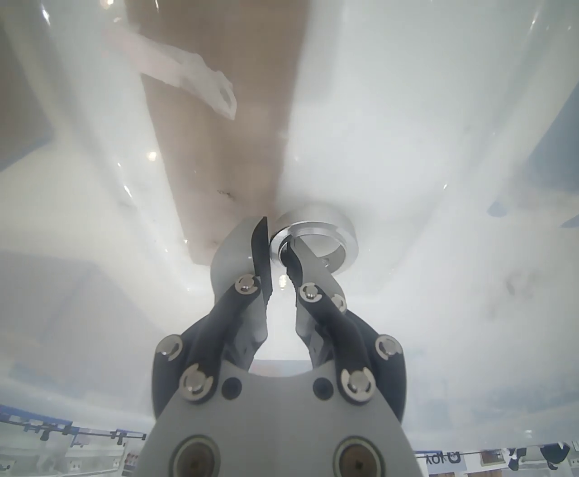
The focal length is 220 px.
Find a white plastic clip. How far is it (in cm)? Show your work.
Pixel: (199, 86)
Endpoints: (106, 31), (235, 98)
Span in pixels = sqrt((235 - 106)**2 + (98 - 31)**2) = 145 px
True span ~ 5.4 cm
Distance = focal length * true span / span in pixels = 220 * 5.4 / 145 = 8.2 cm
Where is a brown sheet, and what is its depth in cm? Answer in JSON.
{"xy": [226, 135], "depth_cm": 9.9}
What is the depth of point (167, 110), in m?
0.093
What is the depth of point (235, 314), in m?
0.081
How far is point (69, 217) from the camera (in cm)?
14.0
